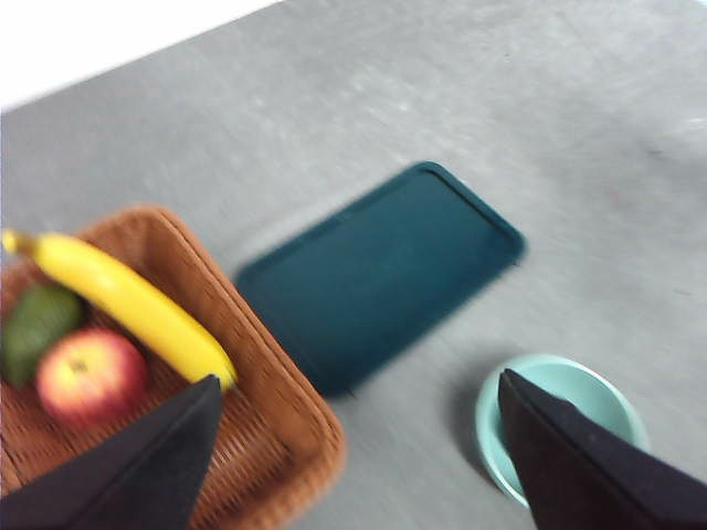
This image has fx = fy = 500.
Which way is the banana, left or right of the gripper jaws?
left

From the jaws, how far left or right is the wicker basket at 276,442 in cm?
6.8 centimeters to the left

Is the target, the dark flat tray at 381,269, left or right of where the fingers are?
right

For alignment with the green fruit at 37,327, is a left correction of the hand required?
yep

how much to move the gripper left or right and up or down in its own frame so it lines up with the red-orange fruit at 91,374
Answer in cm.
18.7 centimeters to the left, 12.1 centimeters down

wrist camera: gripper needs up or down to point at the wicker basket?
down

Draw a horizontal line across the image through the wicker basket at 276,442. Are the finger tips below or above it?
above

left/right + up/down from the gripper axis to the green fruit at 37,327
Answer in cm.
24.5 centimeters to the left, 10.5 centimeters down

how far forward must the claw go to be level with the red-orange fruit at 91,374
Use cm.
19.4 centimeters

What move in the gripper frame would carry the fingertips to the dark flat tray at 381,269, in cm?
1.8 centimeters to the right, 10.6 centimeters down, 35.7 centimeters forward

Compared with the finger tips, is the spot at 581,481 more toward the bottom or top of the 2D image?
bottom

